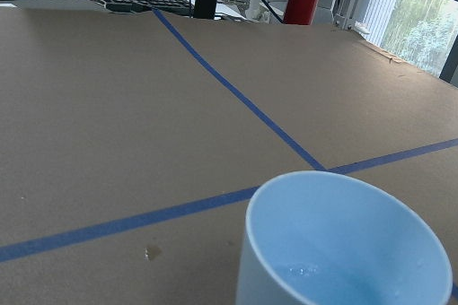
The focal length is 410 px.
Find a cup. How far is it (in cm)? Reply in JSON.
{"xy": [336, 249], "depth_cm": 19.2}
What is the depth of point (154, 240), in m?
0.237
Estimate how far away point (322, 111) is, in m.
0.456
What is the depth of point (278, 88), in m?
0.482
